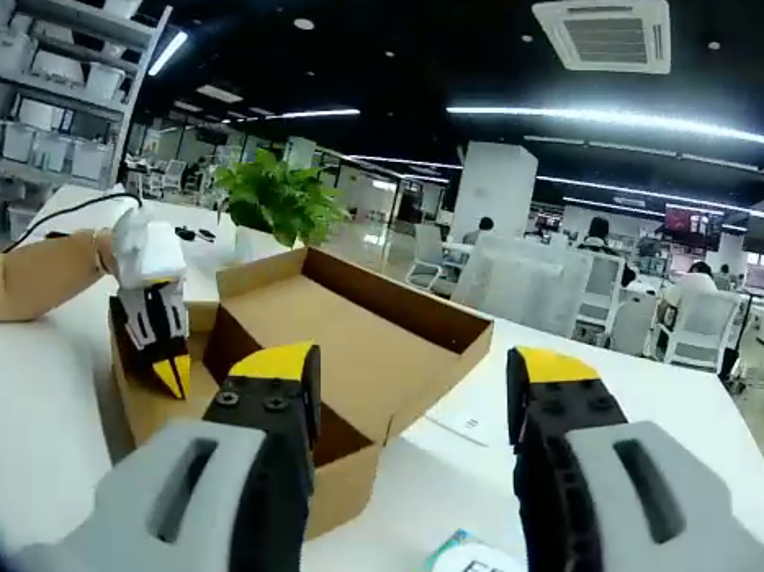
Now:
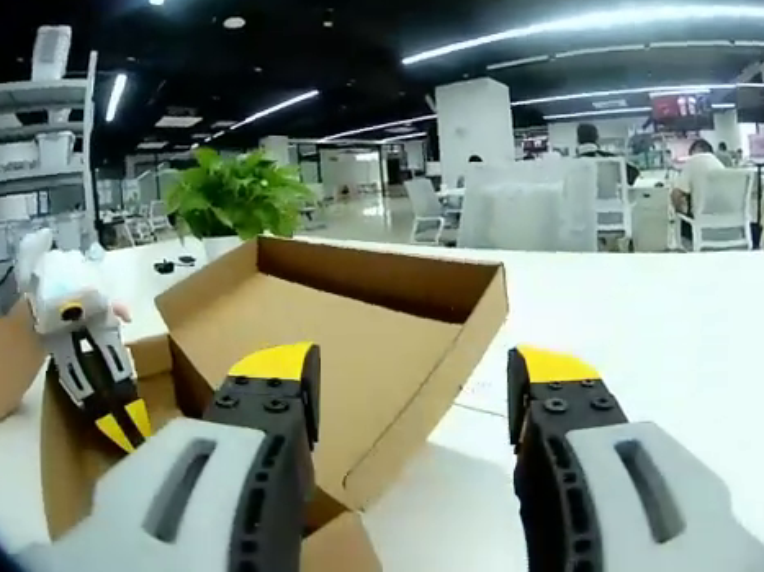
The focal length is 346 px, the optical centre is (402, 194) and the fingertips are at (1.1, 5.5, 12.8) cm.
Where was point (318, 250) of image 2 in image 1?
[352, 271]
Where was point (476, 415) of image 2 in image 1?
[442, 428]
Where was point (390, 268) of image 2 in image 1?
[404, 299]
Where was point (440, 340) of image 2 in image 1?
[439, 362]
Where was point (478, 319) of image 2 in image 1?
[469, 354]
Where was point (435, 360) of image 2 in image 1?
[432, 375]
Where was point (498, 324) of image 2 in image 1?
[477, 358]
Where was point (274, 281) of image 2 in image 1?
[312, 284]
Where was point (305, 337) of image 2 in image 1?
[323, 334]
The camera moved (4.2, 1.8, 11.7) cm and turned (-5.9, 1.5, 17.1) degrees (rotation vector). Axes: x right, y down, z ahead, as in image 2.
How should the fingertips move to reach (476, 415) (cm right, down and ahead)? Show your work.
Same point in image 1: (442, 428)
Lens distortion: too large to triangulate
Estimated depth ≈ 27.2 cm
Right of the camera ≈ 7.0 cm
Down from the camera ≈ 21.0 cm
Offset = (right, down, depth) − fingertips = (7.0, 21.0, 27.2) − (1.1, 5.5, 12.8) = (5.9, 15.5, 14.4) cm
Between the fingers? no
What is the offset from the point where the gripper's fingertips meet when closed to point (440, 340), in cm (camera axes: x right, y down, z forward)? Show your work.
Same point in image 1: (439, 362)
Lens distortion: too large to triangulate
Estimated depth ≈ 20.3 cm
Right of the camera ≈ 2.4 cm
Down from the camera ≈ 9.2 cm
Offset = (right, down, depth) − fingertips = (2.4, 9.2, 20.3) − (1.1, 5.5, 12.8) = (1.3, 3.7, 7.5) cm
Between the fingers? no
